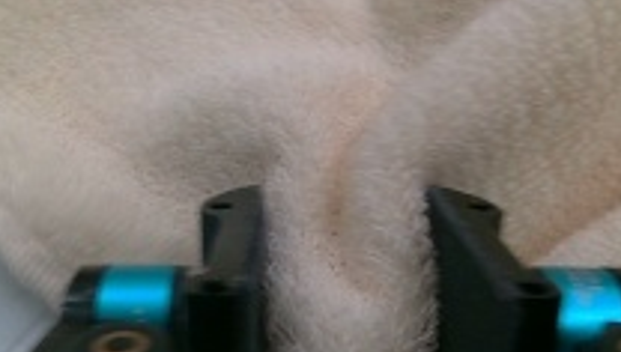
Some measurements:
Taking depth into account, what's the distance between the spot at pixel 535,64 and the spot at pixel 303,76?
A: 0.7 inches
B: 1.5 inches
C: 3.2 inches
B
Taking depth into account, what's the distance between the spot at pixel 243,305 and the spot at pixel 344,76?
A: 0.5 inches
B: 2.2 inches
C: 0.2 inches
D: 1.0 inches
B
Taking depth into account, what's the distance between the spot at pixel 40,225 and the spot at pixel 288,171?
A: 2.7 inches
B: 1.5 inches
B
